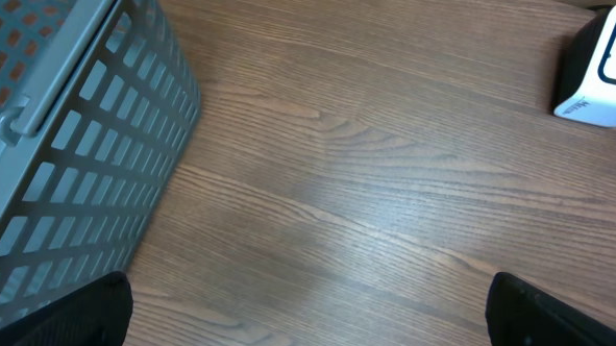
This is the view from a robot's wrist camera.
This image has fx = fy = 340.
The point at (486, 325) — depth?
Its depth is about 88mm.
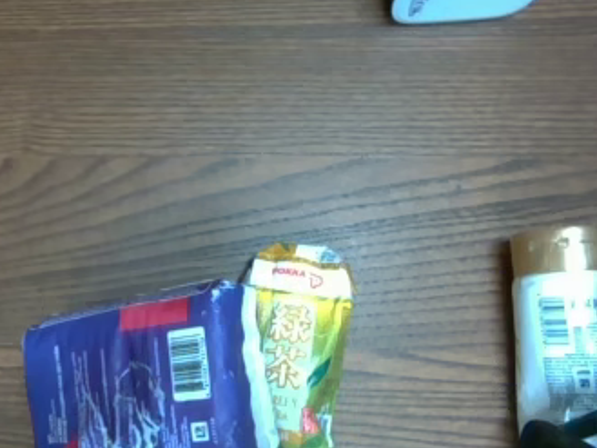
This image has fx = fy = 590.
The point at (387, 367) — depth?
Its depth is about 366mm.
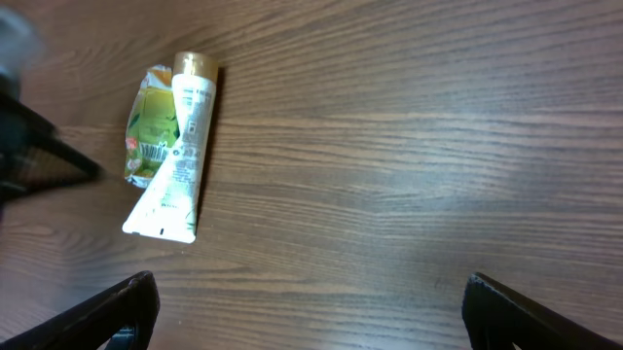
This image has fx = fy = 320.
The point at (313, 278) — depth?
Its depth is about 312mm.
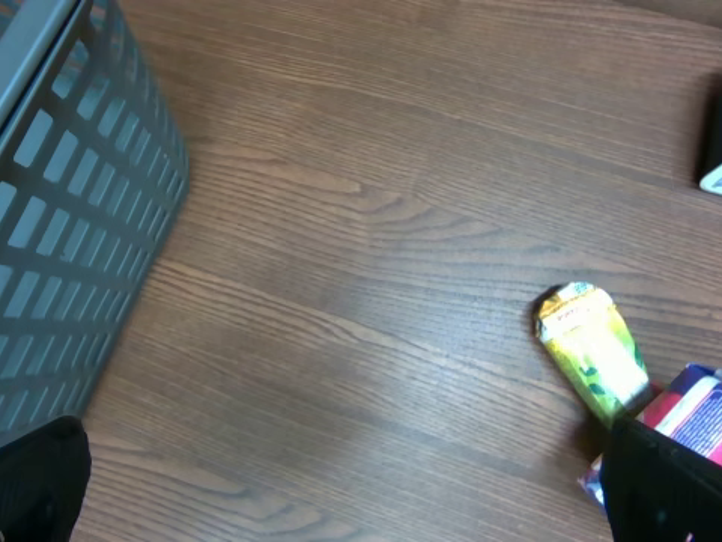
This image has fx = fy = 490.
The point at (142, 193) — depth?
Its depth is about 335mm.
